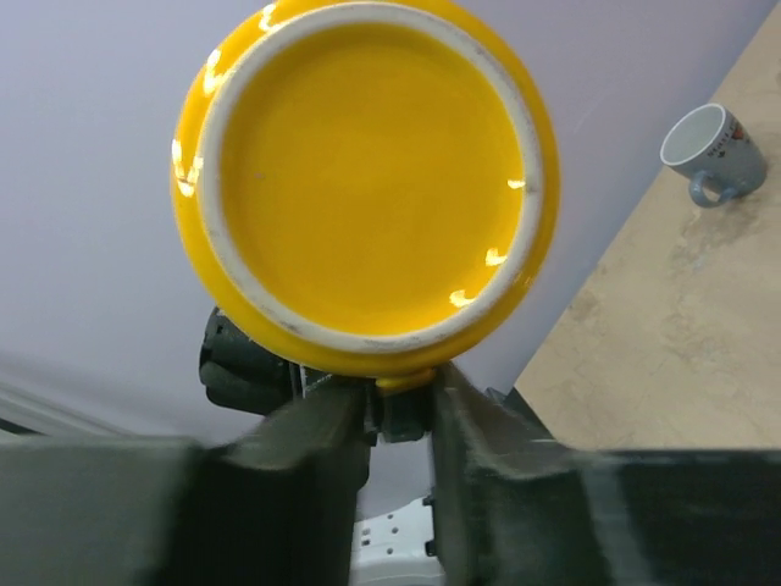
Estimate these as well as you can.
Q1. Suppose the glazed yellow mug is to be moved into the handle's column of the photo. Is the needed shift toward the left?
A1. No.

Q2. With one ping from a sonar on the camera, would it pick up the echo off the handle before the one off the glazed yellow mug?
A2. No.

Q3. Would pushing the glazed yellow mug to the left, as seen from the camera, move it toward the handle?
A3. No.

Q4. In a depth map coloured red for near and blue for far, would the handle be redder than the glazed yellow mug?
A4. No.

